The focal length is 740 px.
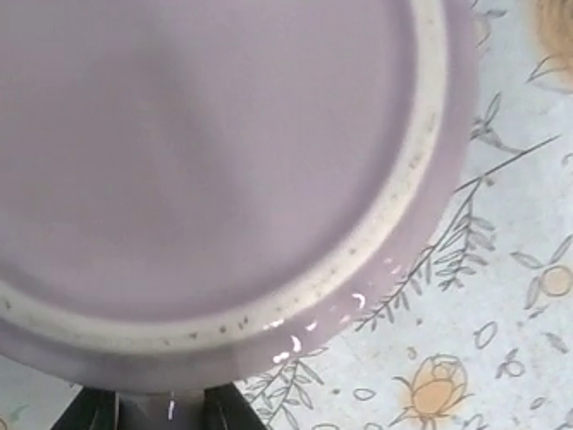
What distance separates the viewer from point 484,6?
8.60 inches

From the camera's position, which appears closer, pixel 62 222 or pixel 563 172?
pixel 62 222

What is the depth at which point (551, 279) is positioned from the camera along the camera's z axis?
8.98 inches

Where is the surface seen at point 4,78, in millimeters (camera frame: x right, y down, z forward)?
(-43, -21, 111)

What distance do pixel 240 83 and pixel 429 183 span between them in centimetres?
3.2

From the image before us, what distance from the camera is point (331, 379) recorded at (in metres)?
0.219

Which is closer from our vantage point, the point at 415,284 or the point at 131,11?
the point at 131,11

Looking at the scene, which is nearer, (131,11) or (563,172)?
(131,11)

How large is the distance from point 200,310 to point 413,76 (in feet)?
0.152

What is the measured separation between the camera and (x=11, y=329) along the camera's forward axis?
0.353ft

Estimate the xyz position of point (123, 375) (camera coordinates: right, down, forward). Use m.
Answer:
(-0.025, 0.025, 0.110)

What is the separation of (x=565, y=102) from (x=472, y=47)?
11.9 centimetres

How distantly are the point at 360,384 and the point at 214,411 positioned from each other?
11.1 cm

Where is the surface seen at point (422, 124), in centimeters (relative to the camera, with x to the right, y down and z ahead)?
(1.9, -1.3, 11.4)

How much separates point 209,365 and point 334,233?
27 mm

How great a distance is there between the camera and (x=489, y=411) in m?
0.228

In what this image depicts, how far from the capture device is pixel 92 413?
0.364 ft

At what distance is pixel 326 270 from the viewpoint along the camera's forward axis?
111 mm

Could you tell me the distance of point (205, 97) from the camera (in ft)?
0.371

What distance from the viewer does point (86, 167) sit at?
0.111m

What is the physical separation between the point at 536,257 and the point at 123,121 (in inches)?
6.00
